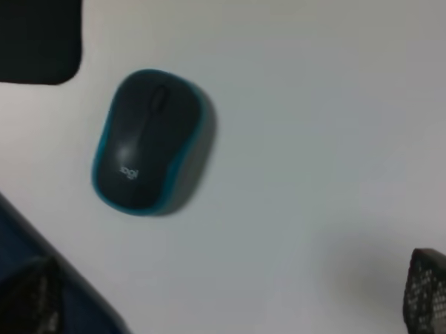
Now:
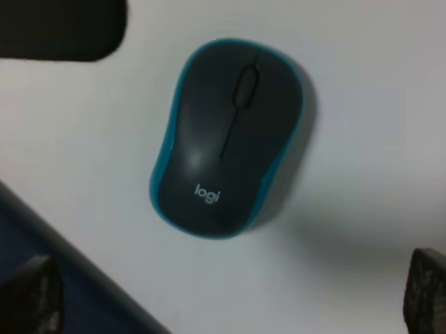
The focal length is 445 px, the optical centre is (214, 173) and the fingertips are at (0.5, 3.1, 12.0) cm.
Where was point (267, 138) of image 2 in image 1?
[172, 134]
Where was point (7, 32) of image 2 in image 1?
[0, 64]
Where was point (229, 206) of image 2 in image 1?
[146, 186]
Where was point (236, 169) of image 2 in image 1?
[149, 155]
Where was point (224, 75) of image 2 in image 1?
[144, 91]
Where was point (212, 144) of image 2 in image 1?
[133, 136]
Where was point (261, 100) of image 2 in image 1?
[169, 108]
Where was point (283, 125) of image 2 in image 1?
[185, 127]
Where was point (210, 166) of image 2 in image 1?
[131, 152]
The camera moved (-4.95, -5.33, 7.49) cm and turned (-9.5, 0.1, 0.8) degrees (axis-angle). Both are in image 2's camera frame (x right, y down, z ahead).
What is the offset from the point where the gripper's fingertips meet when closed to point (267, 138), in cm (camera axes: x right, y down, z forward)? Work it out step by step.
Match in image 1: (172, 134)
Lens distortion: small
Corrected for the turn = (172, 134) rotated by (9.5, -0.1, -0.8) degrees = (169, 58)
Disparity in x = 169 - 267 = -98 px
Pixels from centre = 169 - 214 = -45 px
Depth = (focal length * move right - pixels from centre * move ahead) / disparity = (445 * (-4.95) - (-45) * 7.49) / (-98) = (-2202.75 - (-337.05)) / (-98) = -1865.7 / (-98) = 19.0 cm
Right of the camera = (x - centre x) * depth / focal length = (267 - 214) * 19.0 / 445 = 2.3 cm
Down from the camera = (y - centre y) * depth / focal length = (138 - 173) * 19.0 / 445 = -1.5 cm
Offset = (right, down, depth) - fingertips = (2.3, -1.5, 19.0) - (0.5, 3.1, 12.0) = (1.8, -4.6, 7.0) cm
Would closing now pinch that exact spot? no
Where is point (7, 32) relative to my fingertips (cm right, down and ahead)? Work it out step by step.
Match in image 1: (0, 64)
Lens distortion: small
Corrected for the turn = (0, 64) rotated by (9.5, -0.1, -0.8) degrees = (-15, -15)
Disparity in y = -15 - 32 = -47 px
Pixels from centre = -15 - 173 = -188 px
Depth = (focal length * move down - pixels from centre * move ahead) / disparity = (445 * (-5.33) - (-188) * 7.49) / (-47) = (-2371.85 - (-1408.12)) / (-47) = -963.73 / (-47) = 20.5 cm
Right of the camera ~ -9.4 cm
Down from the camera ~ -6.3 cm
Offset = (right, down, depth) - fingertips = (-9.4, -6.3, 20.5) - (0.5, 3.1, 12.0) = (-9.9, -9.4, 8.5) cm
Would closing now pinch that exact spot? no
